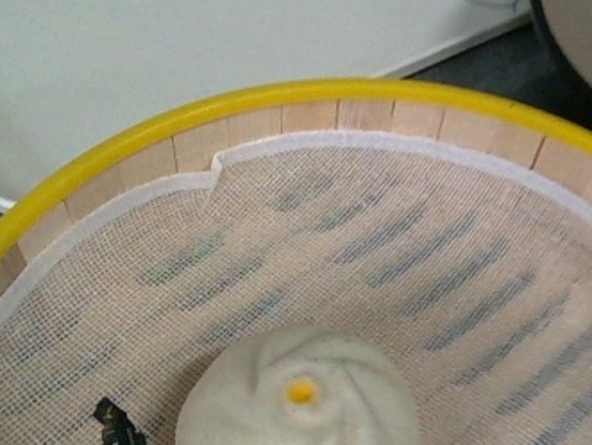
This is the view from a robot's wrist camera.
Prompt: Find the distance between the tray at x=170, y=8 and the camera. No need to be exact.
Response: 358 millimetres.

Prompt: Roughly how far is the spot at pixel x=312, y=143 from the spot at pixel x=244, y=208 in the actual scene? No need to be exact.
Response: 29 millimetres.

